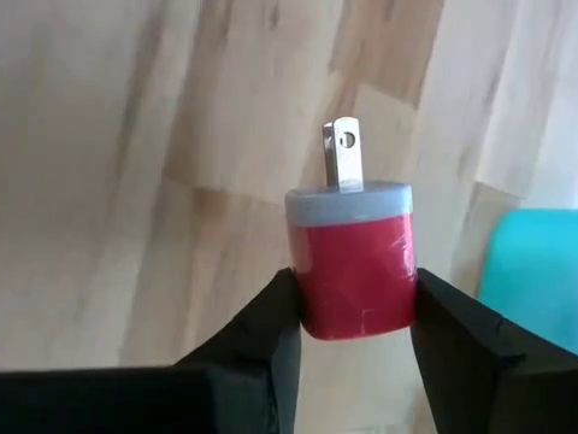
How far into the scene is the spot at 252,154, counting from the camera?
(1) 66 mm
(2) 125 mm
(2)
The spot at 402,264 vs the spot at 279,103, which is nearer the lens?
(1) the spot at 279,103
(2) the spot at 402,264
(2)
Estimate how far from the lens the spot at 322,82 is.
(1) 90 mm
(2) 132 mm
(2)
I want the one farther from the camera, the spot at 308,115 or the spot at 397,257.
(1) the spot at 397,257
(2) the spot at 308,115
(2)
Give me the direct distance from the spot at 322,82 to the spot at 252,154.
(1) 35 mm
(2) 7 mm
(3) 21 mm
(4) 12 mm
(1)
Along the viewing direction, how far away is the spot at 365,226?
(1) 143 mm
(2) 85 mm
(2)
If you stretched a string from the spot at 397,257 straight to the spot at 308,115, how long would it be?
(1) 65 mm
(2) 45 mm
(1)
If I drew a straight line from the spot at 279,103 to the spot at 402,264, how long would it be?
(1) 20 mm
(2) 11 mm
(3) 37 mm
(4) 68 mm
(4)
